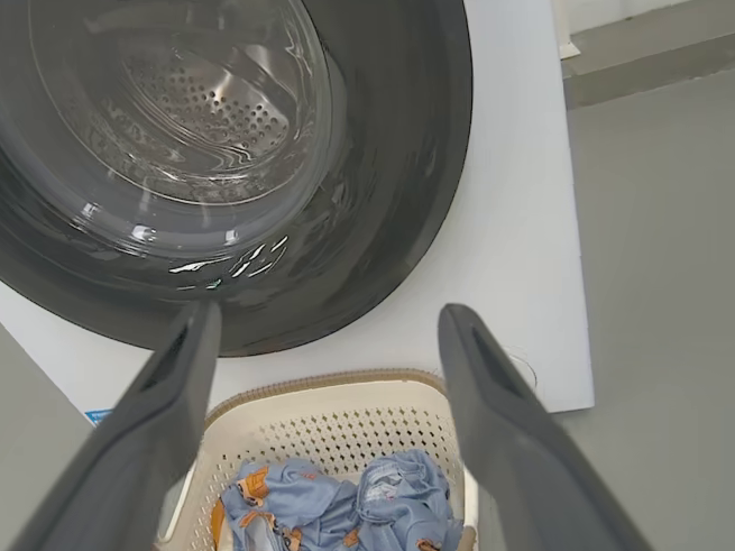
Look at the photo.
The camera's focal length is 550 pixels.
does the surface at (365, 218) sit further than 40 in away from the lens no
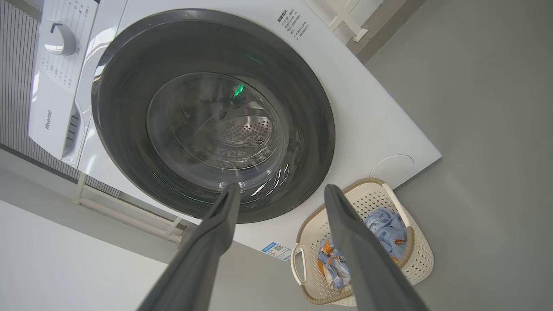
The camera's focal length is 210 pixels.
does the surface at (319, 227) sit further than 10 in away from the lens yes
